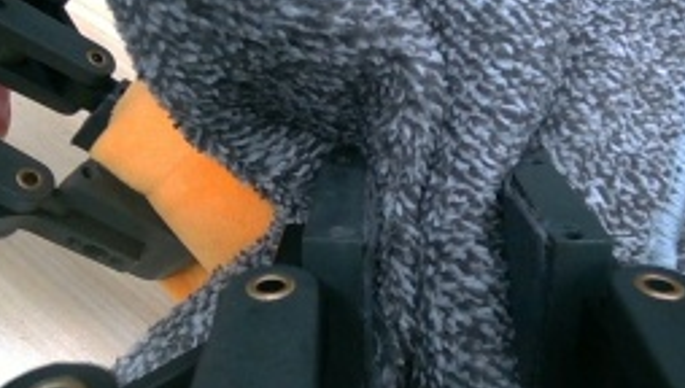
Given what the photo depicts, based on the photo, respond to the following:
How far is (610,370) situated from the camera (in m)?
0.070

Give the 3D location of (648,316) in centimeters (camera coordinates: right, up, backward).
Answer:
(3.3, -1.3, -6.2)

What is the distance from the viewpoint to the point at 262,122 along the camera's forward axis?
0.302ft

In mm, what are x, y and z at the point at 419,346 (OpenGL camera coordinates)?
(11, -22, -84)

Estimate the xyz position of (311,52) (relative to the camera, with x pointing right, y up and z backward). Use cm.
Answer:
(-0.4, 2.0, -8.0)

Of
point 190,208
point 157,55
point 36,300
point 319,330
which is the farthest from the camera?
point 36,300

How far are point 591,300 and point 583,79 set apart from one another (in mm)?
55

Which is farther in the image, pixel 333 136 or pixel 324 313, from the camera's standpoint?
pixel 333 136

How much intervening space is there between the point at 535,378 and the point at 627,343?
18 mm

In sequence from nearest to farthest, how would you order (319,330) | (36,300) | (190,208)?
(319,330)
(190,208)
(36,300)

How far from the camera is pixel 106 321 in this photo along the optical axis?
20.2cm

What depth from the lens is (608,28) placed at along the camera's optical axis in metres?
0.116

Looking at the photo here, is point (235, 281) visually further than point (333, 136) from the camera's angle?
No

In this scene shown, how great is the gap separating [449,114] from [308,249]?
0.106 ft

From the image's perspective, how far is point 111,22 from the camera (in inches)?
9.74

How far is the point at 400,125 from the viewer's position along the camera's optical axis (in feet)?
0.281

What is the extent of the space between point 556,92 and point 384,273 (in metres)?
0.052

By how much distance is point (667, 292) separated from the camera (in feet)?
0.222

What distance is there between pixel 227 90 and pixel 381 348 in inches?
1.72

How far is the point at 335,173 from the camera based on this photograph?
89 millimetres

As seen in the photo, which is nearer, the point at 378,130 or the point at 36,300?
the point at 378,130

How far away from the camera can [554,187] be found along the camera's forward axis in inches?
3.27

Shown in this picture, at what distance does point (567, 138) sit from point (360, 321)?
2.20 inches
